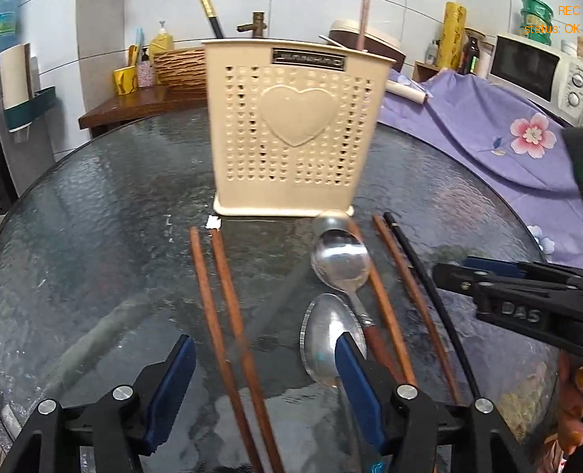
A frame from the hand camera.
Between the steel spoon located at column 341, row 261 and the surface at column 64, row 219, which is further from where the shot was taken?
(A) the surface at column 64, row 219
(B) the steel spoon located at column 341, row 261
A
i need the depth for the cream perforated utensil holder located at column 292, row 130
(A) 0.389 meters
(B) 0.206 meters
B
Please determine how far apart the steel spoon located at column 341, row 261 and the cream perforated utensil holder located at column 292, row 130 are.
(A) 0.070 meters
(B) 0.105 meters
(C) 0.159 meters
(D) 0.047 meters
B
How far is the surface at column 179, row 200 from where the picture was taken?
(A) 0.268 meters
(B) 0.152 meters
A
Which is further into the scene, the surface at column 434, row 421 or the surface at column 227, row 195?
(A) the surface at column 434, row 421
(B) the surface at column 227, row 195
B
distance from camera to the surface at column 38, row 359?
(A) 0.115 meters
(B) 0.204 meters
A
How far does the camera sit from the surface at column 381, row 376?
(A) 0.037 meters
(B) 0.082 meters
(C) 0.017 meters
B
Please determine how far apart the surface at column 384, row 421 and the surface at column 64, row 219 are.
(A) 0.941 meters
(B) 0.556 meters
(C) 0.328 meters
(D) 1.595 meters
C
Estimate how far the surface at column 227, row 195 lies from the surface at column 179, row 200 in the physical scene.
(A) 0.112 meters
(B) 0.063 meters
B
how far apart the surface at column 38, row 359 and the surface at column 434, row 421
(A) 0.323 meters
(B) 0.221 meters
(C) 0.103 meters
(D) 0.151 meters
B
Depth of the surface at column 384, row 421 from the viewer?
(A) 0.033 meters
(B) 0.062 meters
B
